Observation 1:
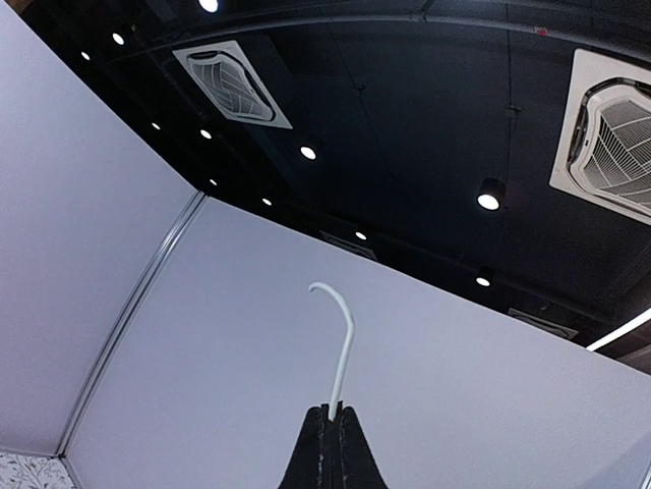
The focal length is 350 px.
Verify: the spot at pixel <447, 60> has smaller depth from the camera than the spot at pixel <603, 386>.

no

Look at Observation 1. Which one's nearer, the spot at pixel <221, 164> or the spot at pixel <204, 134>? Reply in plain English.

That would be the spot at pixel <204, 134>.

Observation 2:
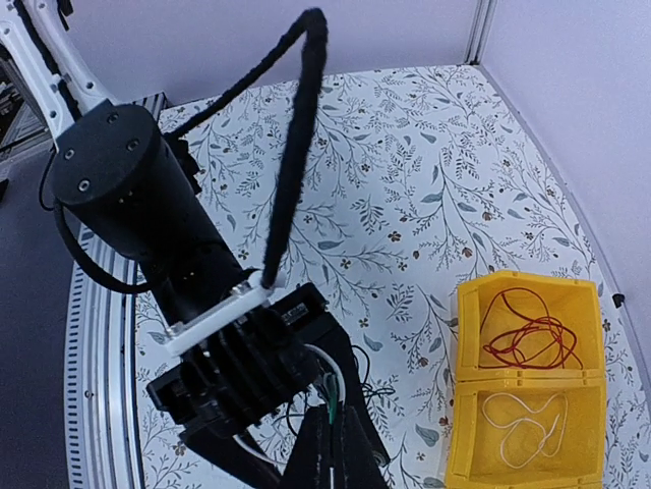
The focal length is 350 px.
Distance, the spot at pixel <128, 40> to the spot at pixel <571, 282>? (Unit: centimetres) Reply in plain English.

Around 85 centimetres.

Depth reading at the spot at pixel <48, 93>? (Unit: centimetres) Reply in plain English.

I'd estimate 18 centimetres.

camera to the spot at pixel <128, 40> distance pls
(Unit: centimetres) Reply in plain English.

It's roughly 54 centimetres from the lens.

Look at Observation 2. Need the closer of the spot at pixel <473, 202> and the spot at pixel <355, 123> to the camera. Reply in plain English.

The closer one is the spot at pixel <473, 202>.

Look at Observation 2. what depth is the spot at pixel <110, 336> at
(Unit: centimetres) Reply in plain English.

Somewhere near 42 centimetres.

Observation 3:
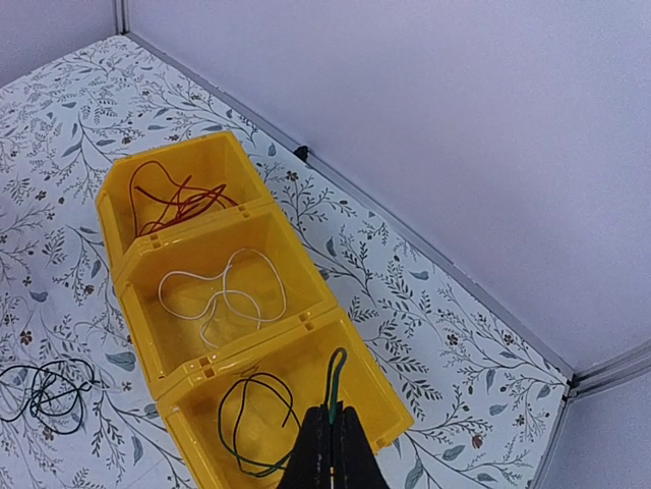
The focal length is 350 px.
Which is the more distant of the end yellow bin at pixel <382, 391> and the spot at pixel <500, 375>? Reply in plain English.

The spot at pixel <500, 375>, it's more distant.

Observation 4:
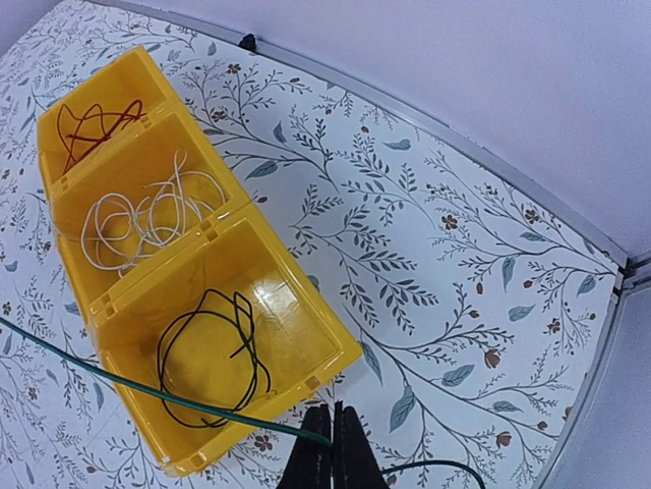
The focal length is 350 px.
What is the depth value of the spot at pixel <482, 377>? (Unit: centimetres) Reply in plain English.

About 26 centimetres.

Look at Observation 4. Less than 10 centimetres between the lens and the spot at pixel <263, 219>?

no

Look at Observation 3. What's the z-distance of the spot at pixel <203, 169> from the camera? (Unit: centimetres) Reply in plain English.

39 centimetres.

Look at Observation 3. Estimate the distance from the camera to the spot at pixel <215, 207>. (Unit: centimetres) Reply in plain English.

The depth is 40 centimetres.

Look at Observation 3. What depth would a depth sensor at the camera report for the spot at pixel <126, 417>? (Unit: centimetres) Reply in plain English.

It's 26 centimetres away.

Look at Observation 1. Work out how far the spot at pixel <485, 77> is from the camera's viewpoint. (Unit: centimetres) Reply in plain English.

216 centimetres.

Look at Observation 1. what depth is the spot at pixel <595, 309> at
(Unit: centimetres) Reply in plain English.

336 centimetres or so.

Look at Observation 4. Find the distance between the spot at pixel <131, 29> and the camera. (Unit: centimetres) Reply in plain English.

I'd say 42 centimetres.

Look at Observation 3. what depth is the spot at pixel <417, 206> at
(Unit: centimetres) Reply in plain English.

About 46 centimetres from the camera.

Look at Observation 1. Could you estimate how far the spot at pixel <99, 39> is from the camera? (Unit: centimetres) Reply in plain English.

Estimated at 296 centimetres.

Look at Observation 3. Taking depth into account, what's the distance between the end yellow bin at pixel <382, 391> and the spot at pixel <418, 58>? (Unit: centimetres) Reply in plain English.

The distance is about 33 centimetres.

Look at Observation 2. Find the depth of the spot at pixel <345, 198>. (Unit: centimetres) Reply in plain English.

Depth: 51 centimetres.

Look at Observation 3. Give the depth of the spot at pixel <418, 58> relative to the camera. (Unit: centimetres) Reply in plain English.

33 centimetres from the camera.

